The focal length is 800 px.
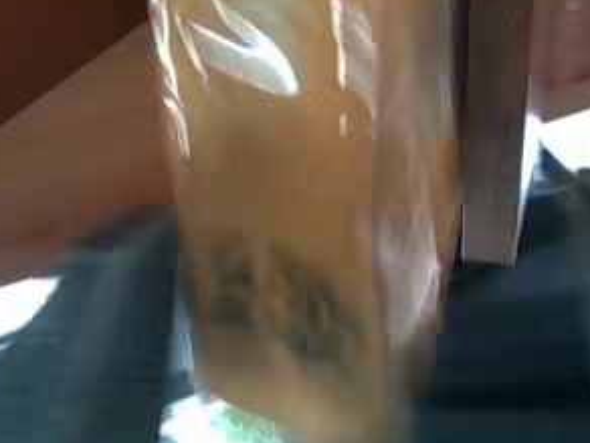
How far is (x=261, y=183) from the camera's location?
0.07 m

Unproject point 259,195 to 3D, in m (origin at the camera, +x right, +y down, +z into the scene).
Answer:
(-0.003, -0.002, 0.073)

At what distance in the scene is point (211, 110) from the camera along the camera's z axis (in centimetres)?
7.0

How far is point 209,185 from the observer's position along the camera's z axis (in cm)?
7.5

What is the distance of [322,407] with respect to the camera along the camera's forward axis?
80 millimetres

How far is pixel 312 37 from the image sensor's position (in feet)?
0.21

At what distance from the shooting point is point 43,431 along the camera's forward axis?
0.208 ft

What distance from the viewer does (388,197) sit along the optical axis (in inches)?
2.77

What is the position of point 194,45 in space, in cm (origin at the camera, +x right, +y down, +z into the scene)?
(-0.9, -1.5, 6.8)

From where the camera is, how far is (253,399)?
8.3 centimetres

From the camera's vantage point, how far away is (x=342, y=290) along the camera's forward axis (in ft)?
0.24

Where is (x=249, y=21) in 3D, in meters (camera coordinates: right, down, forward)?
(-0.004, -0.016, 0.065)

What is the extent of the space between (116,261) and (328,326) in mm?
22
